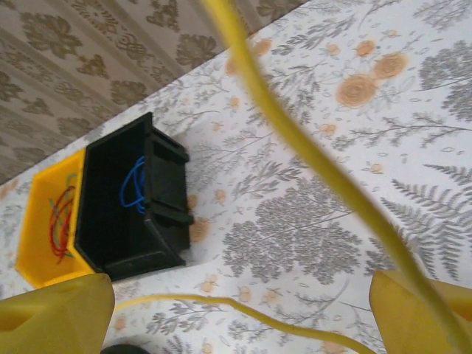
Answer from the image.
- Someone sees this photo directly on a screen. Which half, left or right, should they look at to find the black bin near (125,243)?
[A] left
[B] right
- A
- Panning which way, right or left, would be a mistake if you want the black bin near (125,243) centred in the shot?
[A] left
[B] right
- B
